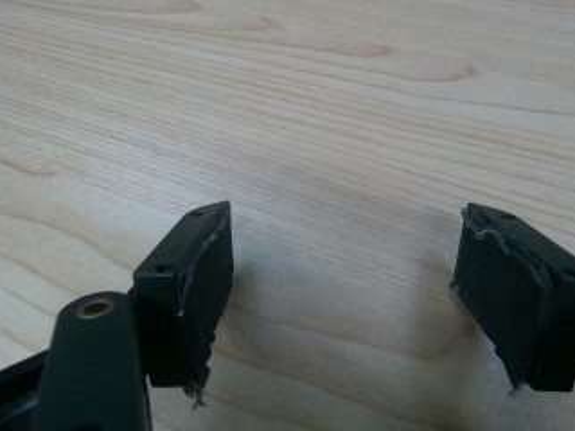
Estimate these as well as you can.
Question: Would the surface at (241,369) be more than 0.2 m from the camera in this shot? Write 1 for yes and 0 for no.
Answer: 0

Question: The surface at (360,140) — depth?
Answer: ~0.129 m

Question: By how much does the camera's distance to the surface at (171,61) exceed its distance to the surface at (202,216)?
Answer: ~0.066 m

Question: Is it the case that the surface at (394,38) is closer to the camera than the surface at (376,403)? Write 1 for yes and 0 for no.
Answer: 0

